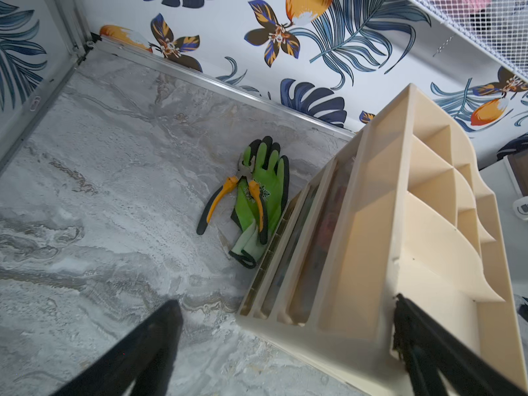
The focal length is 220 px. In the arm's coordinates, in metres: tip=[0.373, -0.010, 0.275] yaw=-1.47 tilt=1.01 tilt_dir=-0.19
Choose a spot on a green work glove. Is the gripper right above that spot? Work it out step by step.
Green work glove: at (276, 189)
Going straight down, the gripper lands at: (212, 311)
Gap right in the picture ≈ 0.085 m
Gap up in the picture ≈ 0.188 m
Picture right, in the arm's axes = (cos(yaw), sin(yaw)) = (cos(-1.47), sin(-1.47)) = (0.101, -0.995)
Picture up, in the arm's axes = (-sin(yaw), cos(yaw)) = (0.995, 0.101)
Move = gap right × picture right + gap up × picture up = 0.085 × (0.101, -0.995) + 0.188 × (0.995, 0.101) = (0.196, -0.066) m
Goal = tip + move = (0.373, -0.010) + (0.196, -0.066) = (0.569, -0.076) m
Length of the move = √(0.196² + (-0.066)²) = 0.207 m
Lined up (within 0.02 m)? 0.207 ≥ 0.02, so no
